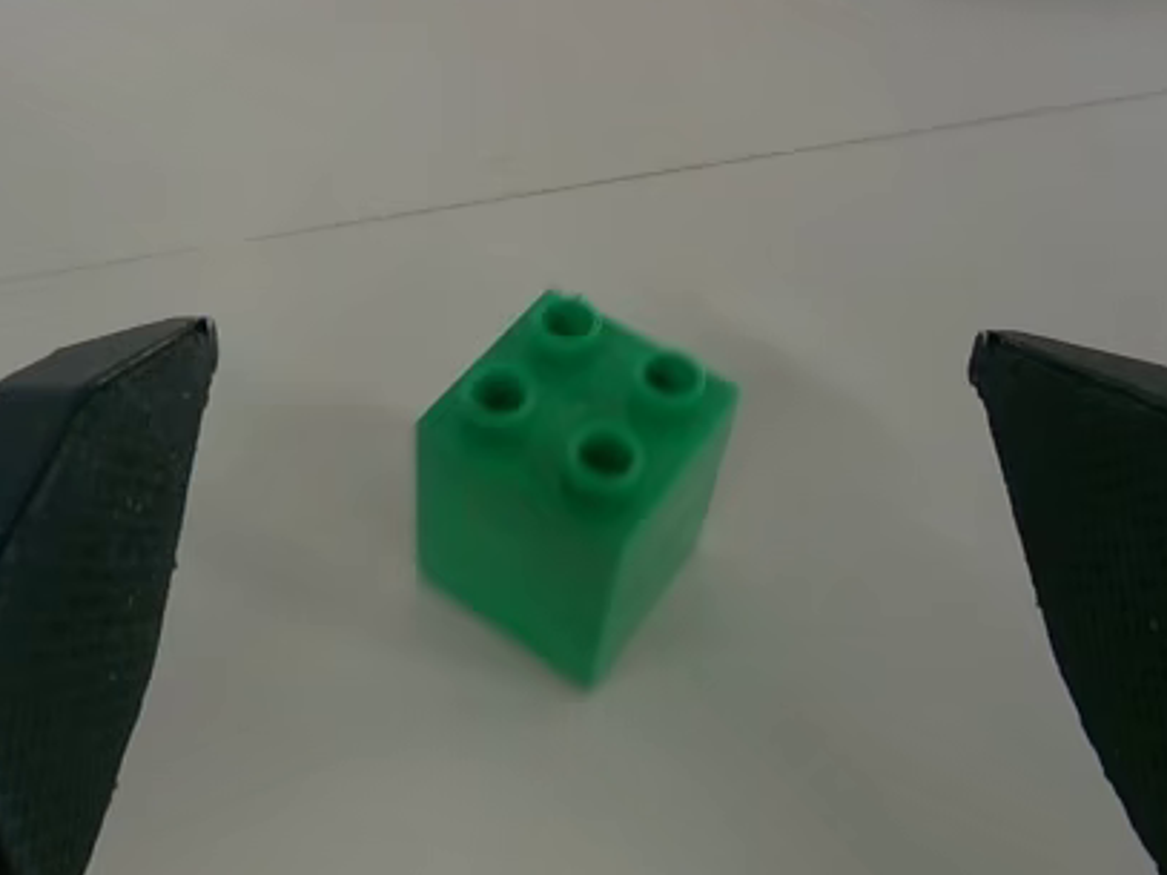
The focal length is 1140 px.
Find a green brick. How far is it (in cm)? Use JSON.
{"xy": [577, 514], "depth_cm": 14.5}
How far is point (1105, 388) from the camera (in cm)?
8.3
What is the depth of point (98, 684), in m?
0.07
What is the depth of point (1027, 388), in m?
0.09
